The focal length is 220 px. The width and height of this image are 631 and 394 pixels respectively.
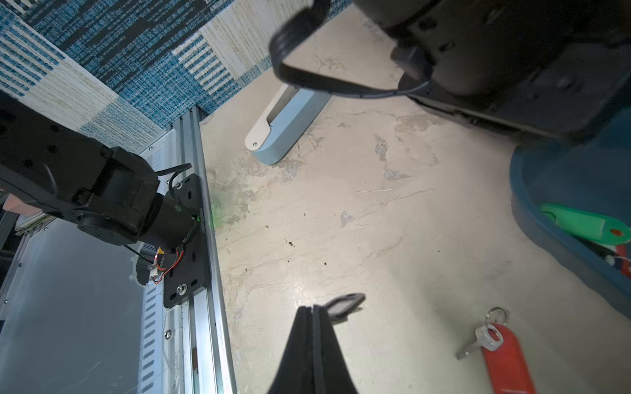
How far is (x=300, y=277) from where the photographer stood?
9.69 inches

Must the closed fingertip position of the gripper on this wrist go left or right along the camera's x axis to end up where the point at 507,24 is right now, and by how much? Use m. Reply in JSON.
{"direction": "right", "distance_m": 0.069}

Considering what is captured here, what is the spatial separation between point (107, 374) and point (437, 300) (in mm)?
408

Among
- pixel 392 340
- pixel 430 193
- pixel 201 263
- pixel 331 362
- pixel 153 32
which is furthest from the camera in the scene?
pixel 153 32

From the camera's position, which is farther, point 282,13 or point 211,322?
point 282,13

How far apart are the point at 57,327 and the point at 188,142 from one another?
0.368 metres

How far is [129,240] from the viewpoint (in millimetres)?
241

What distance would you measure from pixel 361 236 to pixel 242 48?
1.555 feet

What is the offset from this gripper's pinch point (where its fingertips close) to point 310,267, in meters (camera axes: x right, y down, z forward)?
(-0.002, 0.024, 0.152)

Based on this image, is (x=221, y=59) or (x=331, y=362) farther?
(x=221, y=59)

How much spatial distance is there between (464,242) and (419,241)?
1.42 inches

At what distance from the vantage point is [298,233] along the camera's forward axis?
0.272m

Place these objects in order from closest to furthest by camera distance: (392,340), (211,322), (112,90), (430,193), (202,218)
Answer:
1. (392,340)
2. (430,193)
3. (211,322)
4. (202,218)
5. (112,90)

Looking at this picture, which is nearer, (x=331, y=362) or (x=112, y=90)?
(x=331, y=362)

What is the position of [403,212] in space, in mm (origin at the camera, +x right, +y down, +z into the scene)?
(96, 17, 231)

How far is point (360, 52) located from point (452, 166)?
0.249m

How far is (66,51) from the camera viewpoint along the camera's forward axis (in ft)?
1.277

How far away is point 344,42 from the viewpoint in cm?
40.2

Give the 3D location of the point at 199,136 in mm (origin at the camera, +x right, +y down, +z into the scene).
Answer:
(-235, -116, 468)

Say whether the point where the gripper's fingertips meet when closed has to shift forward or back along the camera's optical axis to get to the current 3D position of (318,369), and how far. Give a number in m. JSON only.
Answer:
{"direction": "back", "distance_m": 0.031}

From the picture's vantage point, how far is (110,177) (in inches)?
8.82

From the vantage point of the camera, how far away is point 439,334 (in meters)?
0.178

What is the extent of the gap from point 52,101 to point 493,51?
2.228ft

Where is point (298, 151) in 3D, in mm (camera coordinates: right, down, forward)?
(-19, -61, 331)

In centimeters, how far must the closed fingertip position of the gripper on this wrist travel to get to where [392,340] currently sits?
13.3

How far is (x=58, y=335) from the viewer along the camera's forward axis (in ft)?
1.182

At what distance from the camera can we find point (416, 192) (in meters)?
0.234
